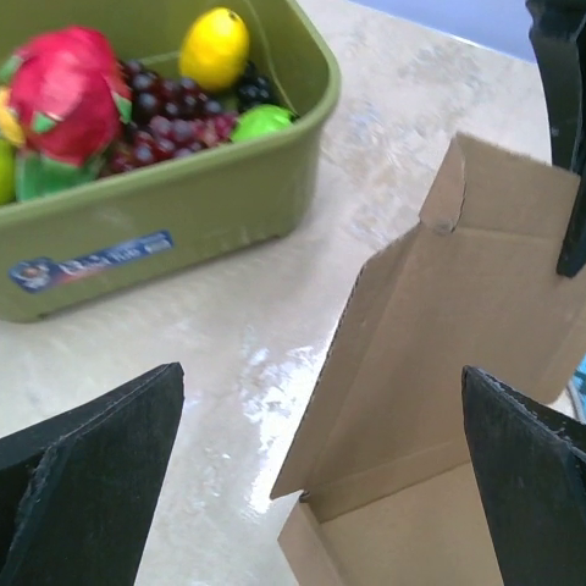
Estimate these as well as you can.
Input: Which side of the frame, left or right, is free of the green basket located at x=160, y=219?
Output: right
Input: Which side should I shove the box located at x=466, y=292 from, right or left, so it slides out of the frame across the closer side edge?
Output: left
